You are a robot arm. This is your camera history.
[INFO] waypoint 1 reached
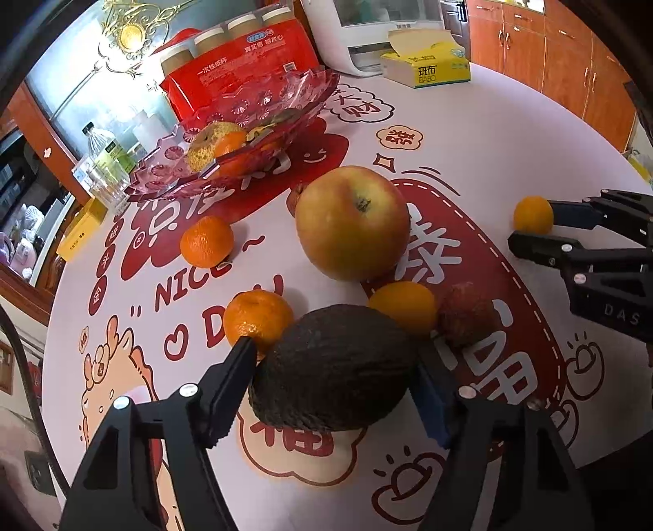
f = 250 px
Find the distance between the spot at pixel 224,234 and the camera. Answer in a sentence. Its depth is about 0.178 meters.
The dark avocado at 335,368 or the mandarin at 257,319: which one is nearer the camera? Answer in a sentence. That's the dark avocado.
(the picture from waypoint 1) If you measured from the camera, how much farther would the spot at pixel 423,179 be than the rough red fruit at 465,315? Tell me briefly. Estimated 0.085 meters.
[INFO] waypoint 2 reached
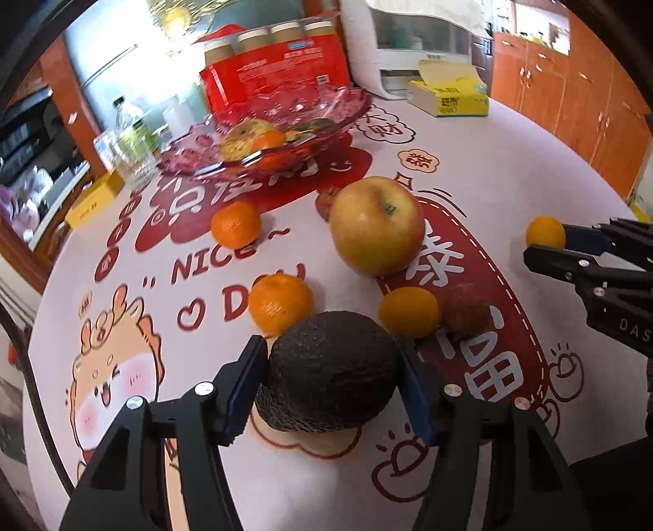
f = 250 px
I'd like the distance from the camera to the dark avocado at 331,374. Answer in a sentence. The depth is 0.087 meters.
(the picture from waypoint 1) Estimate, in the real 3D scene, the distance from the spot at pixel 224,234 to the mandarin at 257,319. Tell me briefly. Best guess: 0.086 meters.
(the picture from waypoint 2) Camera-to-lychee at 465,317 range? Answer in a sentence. It's roughly 0.124 meters from the lens.
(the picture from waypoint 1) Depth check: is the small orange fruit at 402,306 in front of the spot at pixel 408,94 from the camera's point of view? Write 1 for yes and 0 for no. 1
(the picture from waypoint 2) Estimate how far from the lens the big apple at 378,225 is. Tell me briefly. About 0.139 meters.
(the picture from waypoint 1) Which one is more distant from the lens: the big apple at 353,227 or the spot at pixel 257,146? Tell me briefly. The spot at pixel 257,146.
